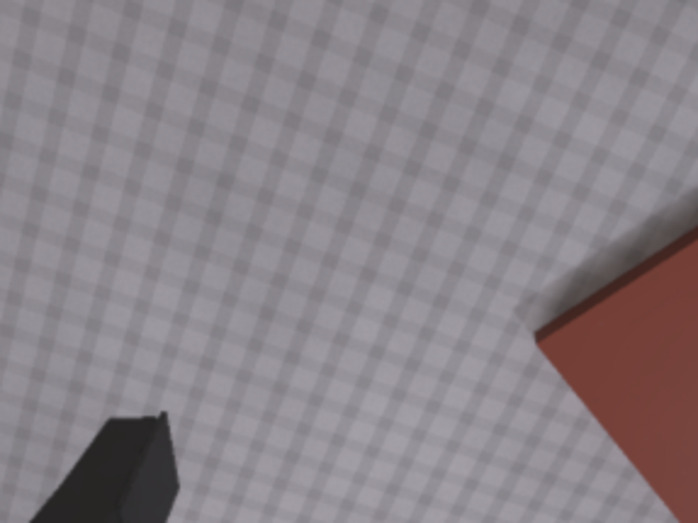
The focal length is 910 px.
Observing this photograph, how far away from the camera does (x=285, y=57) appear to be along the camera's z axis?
197 mm

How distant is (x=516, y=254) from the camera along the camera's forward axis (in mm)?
210

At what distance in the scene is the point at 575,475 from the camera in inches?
9.20

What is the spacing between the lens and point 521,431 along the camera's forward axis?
229 mm

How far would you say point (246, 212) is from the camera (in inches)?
8.33

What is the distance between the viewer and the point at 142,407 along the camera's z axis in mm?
235

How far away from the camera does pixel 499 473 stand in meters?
0.23

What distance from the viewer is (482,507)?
0.787ft
